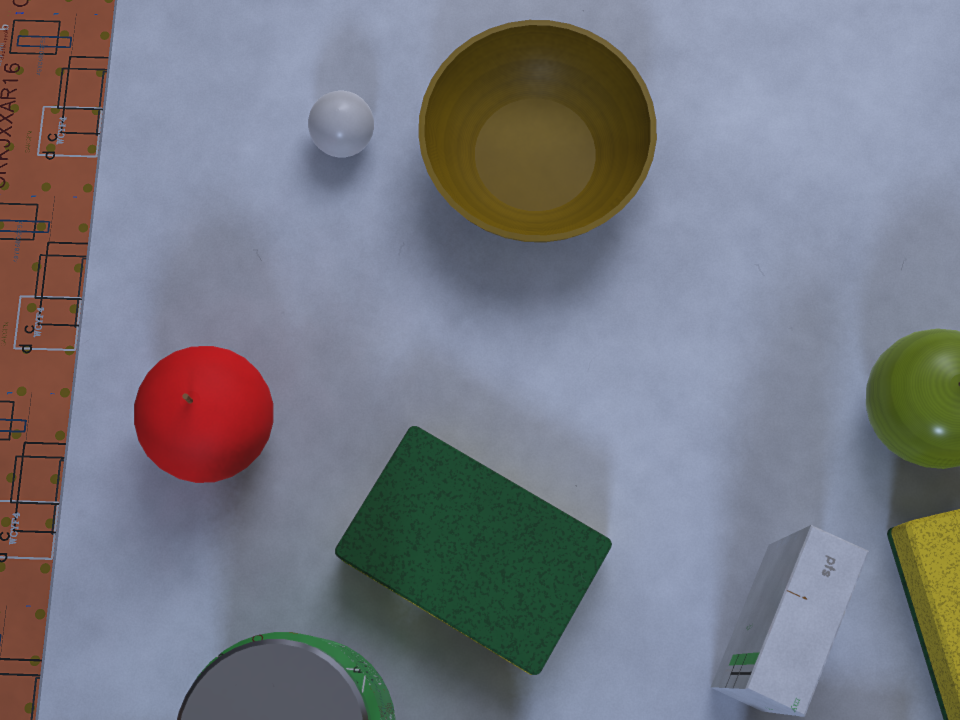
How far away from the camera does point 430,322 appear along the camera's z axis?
0.654 meters

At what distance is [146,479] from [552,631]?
213 mm

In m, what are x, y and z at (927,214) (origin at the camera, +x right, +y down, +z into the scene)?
(0.230, -0.075, 0.666)

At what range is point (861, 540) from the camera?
0.626 m

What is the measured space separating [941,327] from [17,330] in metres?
0.938

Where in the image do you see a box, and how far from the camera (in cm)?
[790, 621], 53.3 cm

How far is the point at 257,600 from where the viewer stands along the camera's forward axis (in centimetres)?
62.1

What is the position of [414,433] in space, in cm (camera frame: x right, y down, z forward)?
(-3.1, 3.5, 61.1)

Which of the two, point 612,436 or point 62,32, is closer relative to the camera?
point 612,436

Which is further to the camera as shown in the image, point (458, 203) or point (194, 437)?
point (458, 203)

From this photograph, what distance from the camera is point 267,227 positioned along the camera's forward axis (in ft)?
2.186

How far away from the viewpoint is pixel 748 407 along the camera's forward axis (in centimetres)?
64.2

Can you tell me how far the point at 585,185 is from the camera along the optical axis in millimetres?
666

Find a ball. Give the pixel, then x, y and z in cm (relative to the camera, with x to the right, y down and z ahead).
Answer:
(341, 123), at (-6.9, -11.8, 64.5)

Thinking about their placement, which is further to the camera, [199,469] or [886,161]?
[886,161]

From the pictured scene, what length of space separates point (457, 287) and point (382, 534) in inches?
5.35

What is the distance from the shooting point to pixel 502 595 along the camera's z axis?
593mm

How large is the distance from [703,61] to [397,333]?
0.719 ft

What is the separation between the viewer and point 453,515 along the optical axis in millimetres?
601
